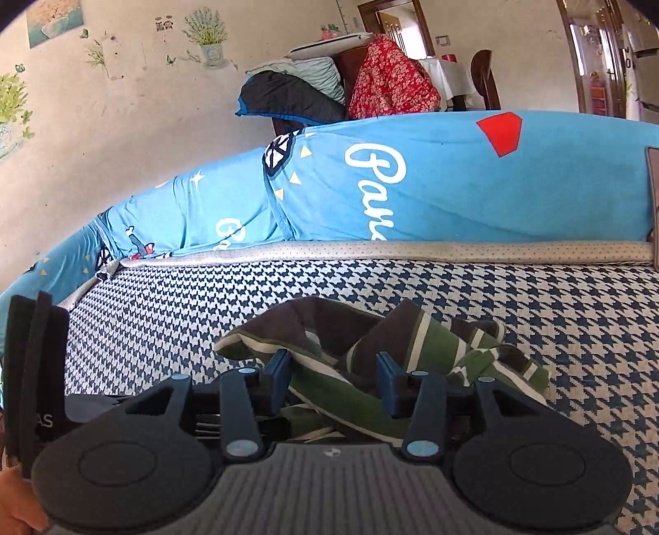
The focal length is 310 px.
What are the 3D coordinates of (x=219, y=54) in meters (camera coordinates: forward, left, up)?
(1.321, 0.651, 1.350)

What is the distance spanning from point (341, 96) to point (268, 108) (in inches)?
14.21

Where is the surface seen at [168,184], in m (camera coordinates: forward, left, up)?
(0.595, 0.366, 0.228)

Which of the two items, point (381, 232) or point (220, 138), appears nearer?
point (381, 232)

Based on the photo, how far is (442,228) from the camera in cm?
37.5

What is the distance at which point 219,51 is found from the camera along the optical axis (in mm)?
1311

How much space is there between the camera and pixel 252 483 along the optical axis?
4.6 cm

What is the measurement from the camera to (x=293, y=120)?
1369 millimetres

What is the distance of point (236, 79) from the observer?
1451mm

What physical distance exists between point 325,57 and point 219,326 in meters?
1.321

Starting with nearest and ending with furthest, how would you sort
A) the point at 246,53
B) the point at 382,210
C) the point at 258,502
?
the point at 258,502 < the point at 382,210 < the point at 246,53

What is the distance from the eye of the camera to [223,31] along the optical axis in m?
1.284

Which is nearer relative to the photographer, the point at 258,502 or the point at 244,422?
the point at 258,502

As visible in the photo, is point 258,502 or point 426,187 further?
point 426,187

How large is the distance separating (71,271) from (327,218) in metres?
0.798

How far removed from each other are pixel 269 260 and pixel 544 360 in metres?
0.407

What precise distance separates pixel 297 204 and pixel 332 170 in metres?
0.078

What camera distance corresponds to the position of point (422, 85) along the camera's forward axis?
1.024 m

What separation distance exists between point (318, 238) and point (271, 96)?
3.923 ft

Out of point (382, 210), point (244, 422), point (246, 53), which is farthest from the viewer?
point (246, 53)

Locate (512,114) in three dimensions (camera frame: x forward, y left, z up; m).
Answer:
(0.295, -0.230, 0.218)

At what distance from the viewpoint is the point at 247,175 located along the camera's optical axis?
18.94 inches

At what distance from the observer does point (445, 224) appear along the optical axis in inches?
14.60
